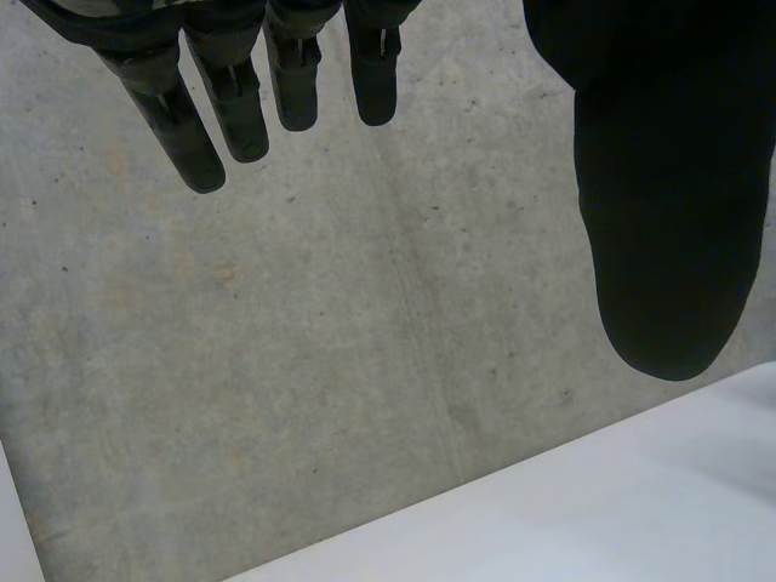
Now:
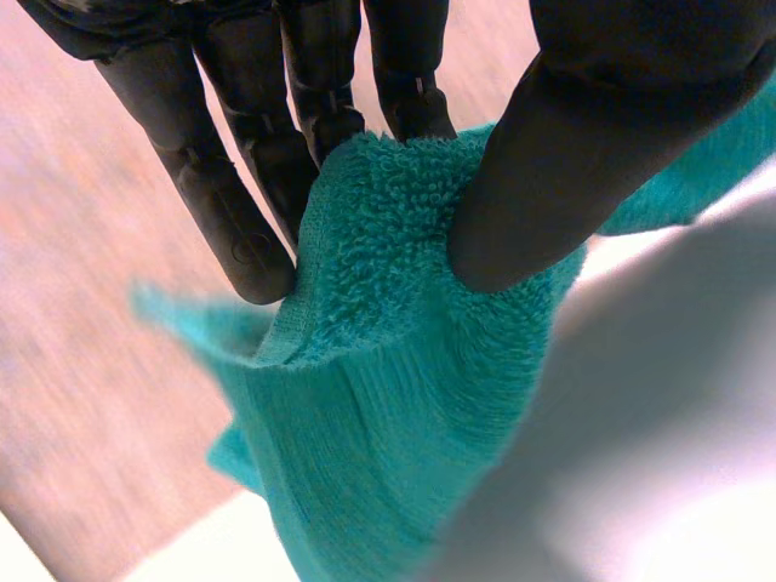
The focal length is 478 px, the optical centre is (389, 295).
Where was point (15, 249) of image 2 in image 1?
[114, 323]
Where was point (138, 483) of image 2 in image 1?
[148, 543]
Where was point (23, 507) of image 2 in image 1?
[49, 540]
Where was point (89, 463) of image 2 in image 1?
[114, 516]
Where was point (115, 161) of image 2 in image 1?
[214, 273]
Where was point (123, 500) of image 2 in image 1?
[131, 554]
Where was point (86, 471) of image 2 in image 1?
[109, 521]
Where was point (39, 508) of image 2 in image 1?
[61, 544]
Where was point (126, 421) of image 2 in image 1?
[156, 487]
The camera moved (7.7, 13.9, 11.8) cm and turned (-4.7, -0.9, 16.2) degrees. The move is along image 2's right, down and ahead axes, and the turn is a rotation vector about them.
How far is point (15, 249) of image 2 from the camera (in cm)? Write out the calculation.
Match in image 1: (114, 323)
Lens distortion: small
Without the rotation = (114, 323) rotated by (4.7, 0.9, -16.2) degrees = (139, 358)
Disparity in x = 139 - 15 = 124 px
Pixels from centre = 139 - 389 = -250 px
Depth = (focal length * move right - pixels from centre * move ahead) / disparity = (478 * 7.7 - (-250) * 11.8) / 124 = (3680.6 - (-2950)) / 124 = 6630.6 / 124 = 53.5 cm
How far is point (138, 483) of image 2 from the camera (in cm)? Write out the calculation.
Match in image 1: (148, 543)
Lens distortion: small
Without the rotation = (148, 543) rotated by (4.7, 0.9, -16.2) degrees = (237, 547)
Disparity in x = 237 - 138 = 99 px
Pixels from centre = 237 - 389 = -152 px
Depth = (focal length * move right - pixels from centre * move ahead) / disparity = (478 * 7.7 - (-152) * 11.8) / 99 = (3680.6 - (-1793.6)) / 99 = 5474.2 / 99 = 55.3 cm
